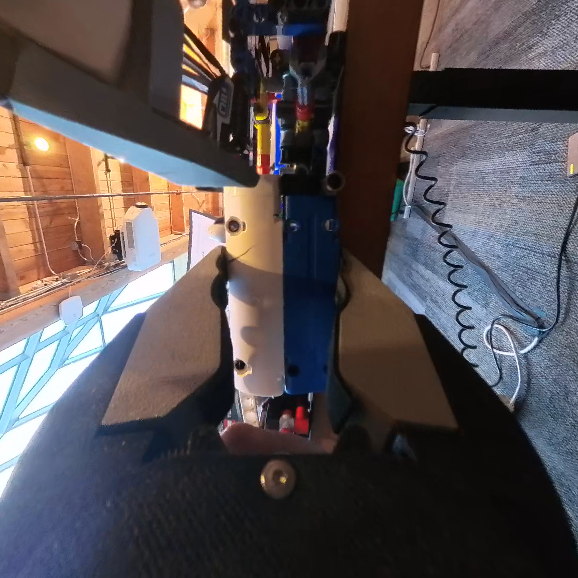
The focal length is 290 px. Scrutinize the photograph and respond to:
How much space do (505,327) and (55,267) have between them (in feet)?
13.402

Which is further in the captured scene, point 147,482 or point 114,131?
point 114,131

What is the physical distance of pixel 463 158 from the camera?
4.148ft

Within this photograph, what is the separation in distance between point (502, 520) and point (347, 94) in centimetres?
15.4

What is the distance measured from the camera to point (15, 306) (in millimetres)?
2363

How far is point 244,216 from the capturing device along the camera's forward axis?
0.380 ft

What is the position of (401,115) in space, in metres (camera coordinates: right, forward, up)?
(0.053, 0.135, 0.083)

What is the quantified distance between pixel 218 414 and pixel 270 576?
3.9cm

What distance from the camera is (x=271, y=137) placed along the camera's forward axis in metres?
0.150

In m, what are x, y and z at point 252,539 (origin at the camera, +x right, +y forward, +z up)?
(-0.006, 0.045, -0.037)

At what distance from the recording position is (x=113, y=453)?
0.058 metres

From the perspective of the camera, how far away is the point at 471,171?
1.199 metres

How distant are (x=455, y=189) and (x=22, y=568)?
62.30 inches

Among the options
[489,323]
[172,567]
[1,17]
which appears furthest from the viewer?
[489,323]

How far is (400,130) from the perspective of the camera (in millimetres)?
137

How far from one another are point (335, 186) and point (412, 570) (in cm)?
10.9

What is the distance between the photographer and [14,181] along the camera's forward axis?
263.4 centimetres

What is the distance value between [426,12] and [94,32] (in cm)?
235.6

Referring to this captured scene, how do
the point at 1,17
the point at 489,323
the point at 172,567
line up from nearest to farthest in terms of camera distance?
the point at 172,567 → the point at 1,17 → the point at 489,323

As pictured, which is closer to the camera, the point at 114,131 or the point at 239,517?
the point at 239,517

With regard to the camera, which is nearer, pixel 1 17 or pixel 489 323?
pixel 1 17

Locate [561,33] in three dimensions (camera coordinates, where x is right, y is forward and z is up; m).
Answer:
(0.758, 0.792, 0.717)

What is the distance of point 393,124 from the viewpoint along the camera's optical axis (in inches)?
5.35
